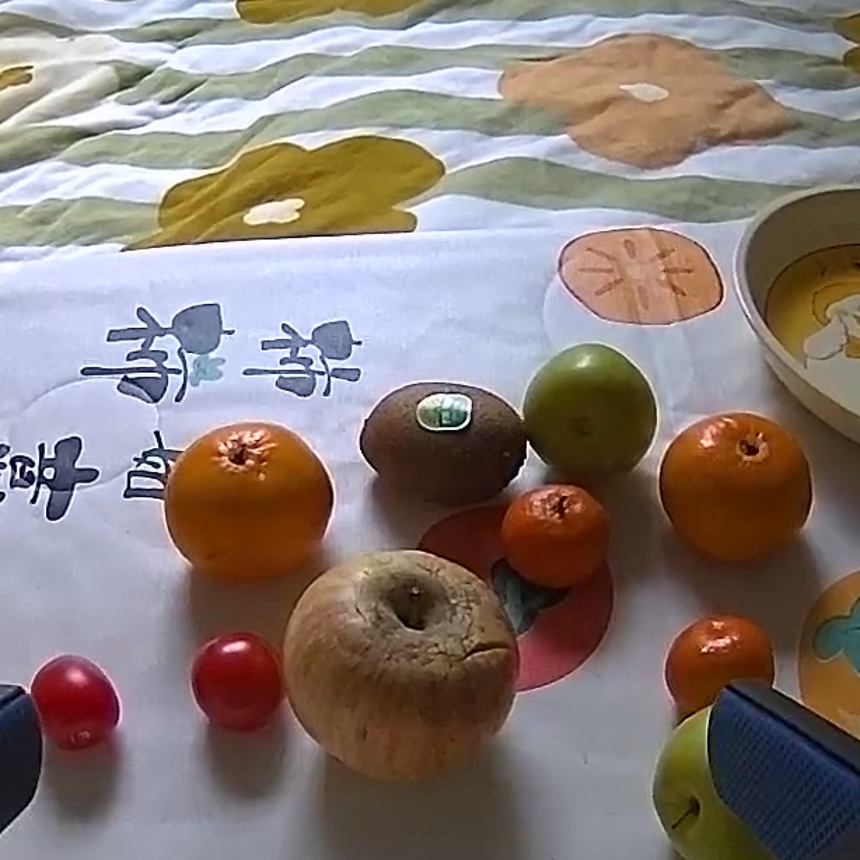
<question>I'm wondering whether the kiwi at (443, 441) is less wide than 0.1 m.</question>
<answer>Yes.</answer>
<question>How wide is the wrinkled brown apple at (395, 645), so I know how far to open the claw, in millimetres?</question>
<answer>I'd put it at 69 mm.</answer>
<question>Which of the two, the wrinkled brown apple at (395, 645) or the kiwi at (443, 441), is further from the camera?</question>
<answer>Looks like the kiwi.</answer>
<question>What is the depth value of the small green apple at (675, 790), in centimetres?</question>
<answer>29.0 cm, roughly.</answer>
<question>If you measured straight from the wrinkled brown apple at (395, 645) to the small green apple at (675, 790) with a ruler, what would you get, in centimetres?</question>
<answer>approx 9.5 cm</answer>
